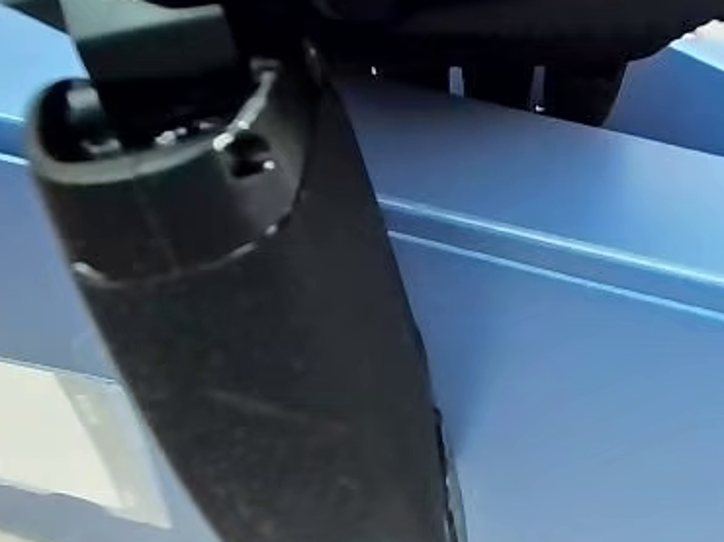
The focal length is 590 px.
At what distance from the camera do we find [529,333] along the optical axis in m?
0.08

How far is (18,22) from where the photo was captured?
9.4 centimetres

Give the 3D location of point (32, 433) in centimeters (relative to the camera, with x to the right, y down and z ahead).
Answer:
(-8.2, 4.1, 16.6)

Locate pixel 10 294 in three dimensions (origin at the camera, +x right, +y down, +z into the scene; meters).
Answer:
(-0.063, 0.004, 0.118)

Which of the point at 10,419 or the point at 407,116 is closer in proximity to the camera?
the point at 407,116

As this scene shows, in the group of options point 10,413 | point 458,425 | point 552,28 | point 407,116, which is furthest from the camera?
point 10,413

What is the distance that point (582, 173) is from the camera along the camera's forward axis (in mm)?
76

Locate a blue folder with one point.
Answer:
(701, 386)

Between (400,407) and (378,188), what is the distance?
0.03 m

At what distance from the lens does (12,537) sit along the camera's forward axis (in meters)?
0.26

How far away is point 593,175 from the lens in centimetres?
7.6

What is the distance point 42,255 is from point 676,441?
107mm

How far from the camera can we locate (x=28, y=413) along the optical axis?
0.519ft

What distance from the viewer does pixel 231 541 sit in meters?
0.09

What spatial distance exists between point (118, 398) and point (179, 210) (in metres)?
0.10

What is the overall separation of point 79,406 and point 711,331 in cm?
13.3

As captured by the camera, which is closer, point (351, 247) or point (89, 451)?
point (351, 247)

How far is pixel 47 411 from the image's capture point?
0.505ft
